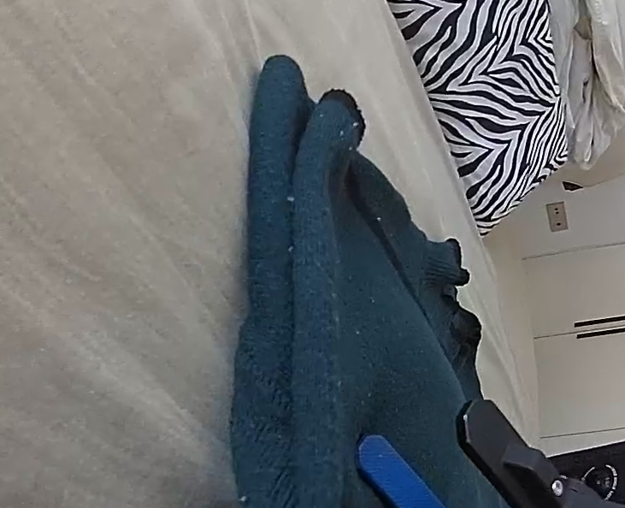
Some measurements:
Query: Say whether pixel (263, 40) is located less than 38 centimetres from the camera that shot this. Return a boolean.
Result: true
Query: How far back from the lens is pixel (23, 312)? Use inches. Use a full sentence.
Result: Along the camera's viewing axis, pixel (23, 312) is 3.1 inches out.
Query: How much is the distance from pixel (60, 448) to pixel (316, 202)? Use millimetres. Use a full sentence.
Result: The direct distance between pixel (60, 448) and pixel (316, 202) works out to 110 millimetres.
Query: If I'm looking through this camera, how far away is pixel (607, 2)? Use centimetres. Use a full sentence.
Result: From where the picture was taken, pixel (607, 2) is about 76.9 centimetres away.
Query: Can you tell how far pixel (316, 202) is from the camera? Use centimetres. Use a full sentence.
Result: In this image, the depth of pixel (316, 202) is roughly 16.6 centimetres.
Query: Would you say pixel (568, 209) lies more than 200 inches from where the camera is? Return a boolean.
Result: false
